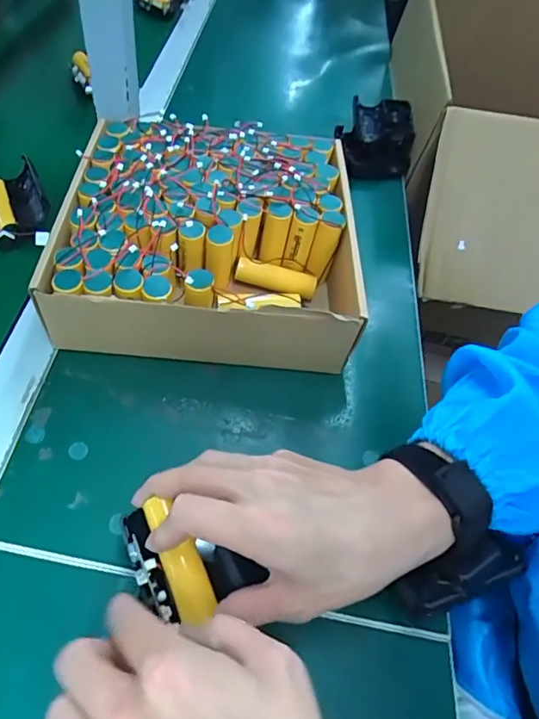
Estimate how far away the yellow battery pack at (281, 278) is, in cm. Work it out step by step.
Endpoints: (235, 268), (316, 288)
True size: about 7.3 cm
Size in the image = sqrt((316 - 235)^2 + (288 - 268)^2) = 83 px
Focal length: about 510 px
Depth = focal length * true size / size in the image = 510 * 7.3 / 83 = 44.9 cm
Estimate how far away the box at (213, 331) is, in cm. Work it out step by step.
Endpoints: (28, 284), (364, 284)
True size: about 29.7 cm
Size in the image = 364 - 28 = 336 px
Depth = focal length * true size / size in the image = 510 * 29.7 / 336 = 45.1 cm
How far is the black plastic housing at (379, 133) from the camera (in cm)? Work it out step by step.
Endpoints: (356, 96), (356, 180)
True size: about 9.8 cm
Size in the image = 180 - 96 = 84 px
Depth = focal length * true size / size in the image = 510 * 9.8 / 84 = 59.5 cm
